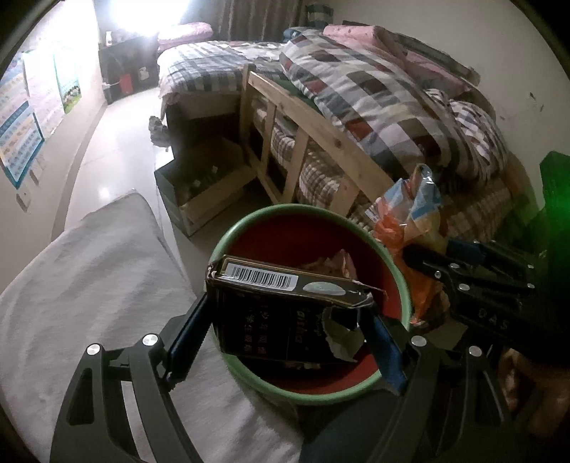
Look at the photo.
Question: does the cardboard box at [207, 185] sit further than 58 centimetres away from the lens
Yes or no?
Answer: Yes

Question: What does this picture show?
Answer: A black gripper holds a dark package with a barcode label over a round bin in a room with beds, while another black gripper at the right holds a crinkled orange wrapper.

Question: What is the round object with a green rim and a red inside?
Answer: It is a round bin or tub.

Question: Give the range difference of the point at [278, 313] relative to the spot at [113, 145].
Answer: Approximately -96.1 centimetres

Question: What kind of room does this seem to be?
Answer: It looks like a bedroom or dormitory, with checked bedding on wooden-framed beds.

